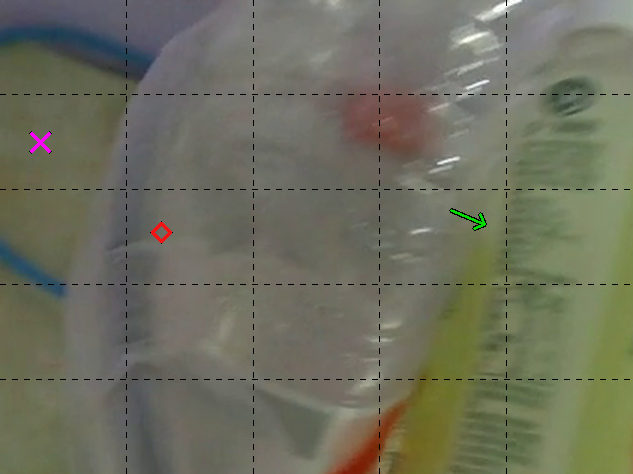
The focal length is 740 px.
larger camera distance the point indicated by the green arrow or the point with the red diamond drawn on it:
the point indicated by the green arrow
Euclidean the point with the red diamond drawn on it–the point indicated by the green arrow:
8.3 cm
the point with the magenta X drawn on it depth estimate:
46.6 cm
